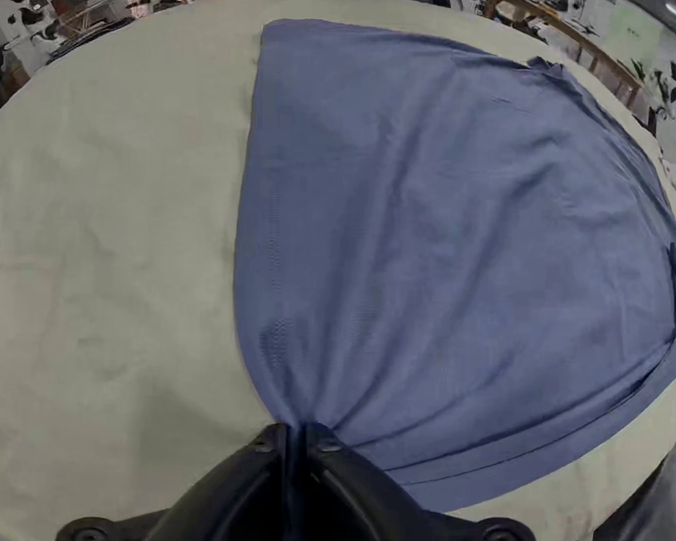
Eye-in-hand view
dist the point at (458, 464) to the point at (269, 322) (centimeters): 14.5
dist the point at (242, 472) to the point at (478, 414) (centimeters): 14.0
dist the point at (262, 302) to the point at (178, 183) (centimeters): 9.5
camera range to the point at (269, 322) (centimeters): 12.6
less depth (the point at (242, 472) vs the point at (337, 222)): point at (242, 472)
